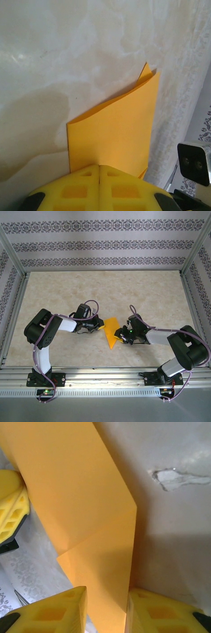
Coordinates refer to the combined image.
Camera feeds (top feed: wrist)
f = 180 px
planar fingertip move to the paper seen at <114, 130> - right: 0.9 centimetres, then up: 1.7 centimetres
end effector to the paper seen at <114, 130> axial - 1.6 centimetres
